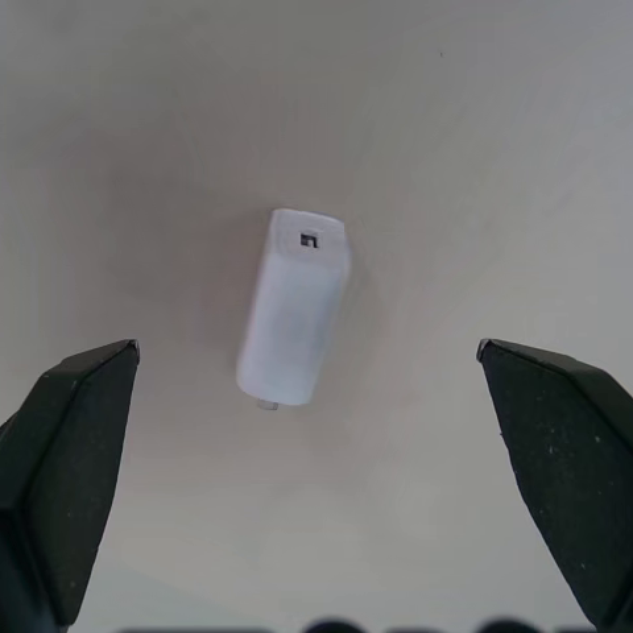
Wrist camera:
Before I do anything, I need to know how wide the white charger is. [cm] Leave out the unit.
2.2

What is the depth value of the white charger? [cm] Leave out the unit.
14.0

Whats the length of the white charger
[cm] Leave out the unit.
5.7

